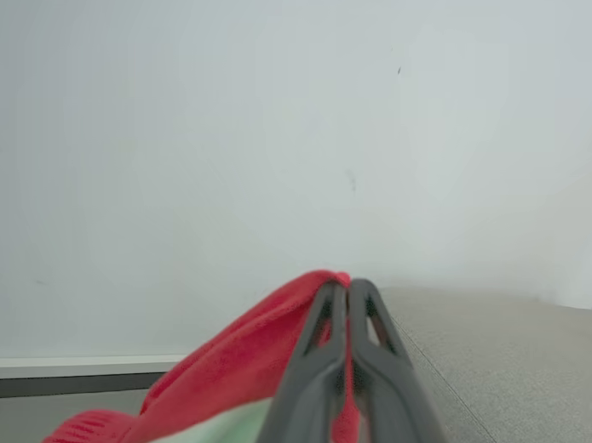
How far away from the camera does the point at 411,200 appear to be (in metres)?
0.704

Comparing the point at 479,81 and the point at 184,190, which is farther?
the point at 479,81

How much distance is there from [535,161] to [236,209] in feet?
1.986

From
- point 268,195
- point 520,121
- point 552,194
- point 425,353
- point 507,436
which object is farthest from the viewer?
point 552,194

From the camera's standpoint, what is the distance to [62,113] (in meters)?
0.432

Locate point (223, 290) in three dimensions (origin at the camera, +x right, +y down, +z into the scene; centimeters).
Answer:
(-10.8, 10.5, 63.7)

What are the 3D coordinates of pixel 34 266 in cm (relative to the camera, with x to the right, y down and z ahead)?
(-30.0, 5.3, 50.0)

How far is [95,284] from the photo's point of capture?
1.783 ft

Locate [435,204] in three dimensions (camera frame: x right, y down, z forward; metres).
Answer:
(0.253, -0.032, 0.735)

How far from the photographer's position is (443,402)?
1.444 feet

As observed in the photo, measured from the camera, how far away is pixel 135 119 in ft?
1.517

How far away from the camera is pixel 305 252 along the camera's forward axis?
66.4 centimetres

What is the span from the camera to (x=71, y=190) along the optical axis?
472 millimetres

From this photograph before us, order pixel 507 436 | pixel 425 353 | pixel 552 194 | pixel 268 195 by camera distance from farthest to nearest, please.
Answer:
pixel 552 194 > pixel 268 195 > pixel 425 353 > pixel 507 436

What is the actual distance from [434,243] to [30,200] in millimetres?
647

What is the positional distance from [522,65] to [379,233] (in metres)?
0.352

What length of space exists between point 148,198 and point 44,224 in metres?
0.111

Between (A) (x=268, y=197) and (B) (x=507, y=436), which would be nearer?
(B) (x=507, y=436)

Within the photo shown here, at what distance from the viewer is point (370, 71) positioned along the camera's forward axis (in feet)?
1.790

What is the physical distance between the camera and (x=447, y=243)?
81.4 cm

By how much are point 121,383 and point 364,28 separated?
608 mm

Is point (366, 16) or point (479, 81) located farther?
point (479, 81)

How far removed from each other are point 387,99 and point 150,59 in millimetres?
306
